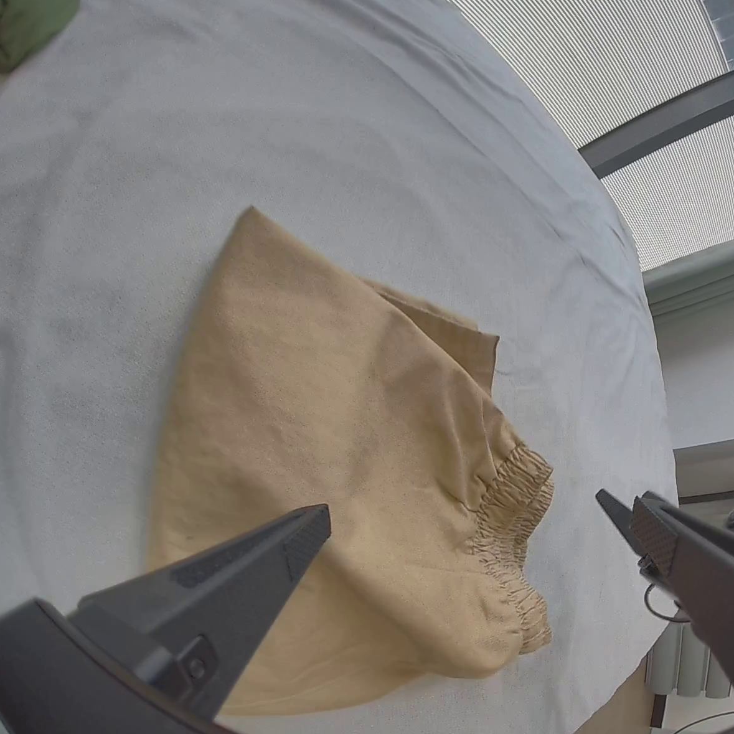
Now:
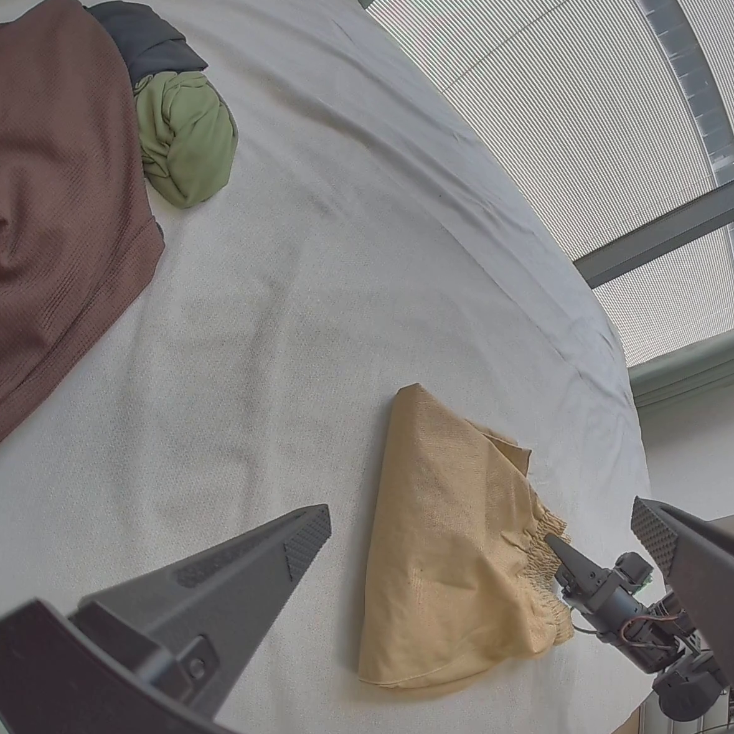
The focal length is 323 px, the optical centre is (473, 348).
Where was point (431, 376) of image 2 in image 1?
[326, 223]
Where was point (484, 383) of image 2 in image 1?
[427, 242]
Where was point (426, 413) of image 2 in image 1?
[252, 250]
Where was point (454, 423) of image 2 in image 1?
[321, 268]
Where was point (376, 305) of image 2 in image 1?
[239, 128]
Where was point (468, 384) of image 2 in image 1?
[396, 239]
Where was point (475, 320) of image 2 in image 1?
[416, 163]
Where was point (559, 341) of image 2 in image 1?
[553, 217]
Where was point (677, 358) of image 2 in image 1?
[694, 262]
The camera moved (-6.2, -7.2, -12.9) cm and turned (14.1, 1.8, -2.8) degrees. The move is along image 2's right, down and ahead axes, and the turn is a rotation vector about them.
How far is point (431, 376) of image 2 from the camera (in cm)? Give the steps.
In image 1: (326, 223)
Lens distortion: too large to triangulate
Depth ≈ 35.1 cm
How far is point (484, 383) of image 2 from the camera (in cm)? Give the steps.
In image 1: (427, 242)
Lens distortion: small
With the camera's turn undone = (427, 242) rotated by (-14.1, -1.8, 2.8) degrees = (422, 322)
Disparity in x = 422 - 484 = -62 px
Pixels from centre = 422 - 473 = -51 px
Depth = (focal length · move right - pixels from centre · move ahead) / disparity = (323 · (-6.2) - (-51) · (-12.9)) / (-62) = (-2002.6 - 657.9) / (-62) = -2660.5 / (-62) = 42.9 cm
